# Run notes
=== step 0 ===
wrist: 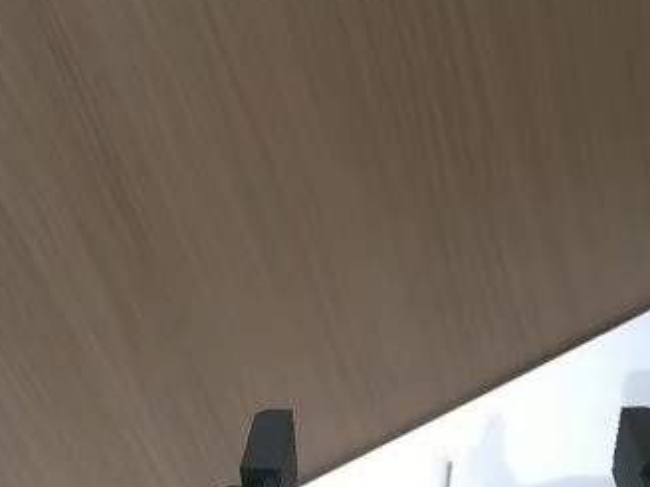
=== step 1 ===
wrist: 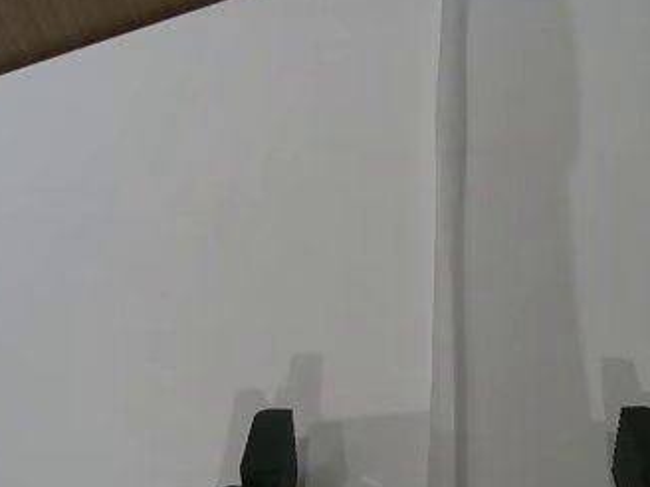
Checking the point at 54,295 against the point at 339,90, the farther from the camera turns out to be the point at 339,90.
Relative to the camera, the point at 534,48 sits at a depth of 10.6 inches.
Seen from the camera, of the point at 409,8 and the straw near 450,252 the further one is the point at 409,8.
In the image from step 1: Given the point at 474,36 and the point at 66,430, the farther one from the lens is the point at 474,36.
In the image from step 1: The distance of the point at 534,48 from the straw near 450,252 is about 3.8 inches.
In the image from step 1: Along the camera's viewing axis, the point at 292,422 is 7.0 inches out.
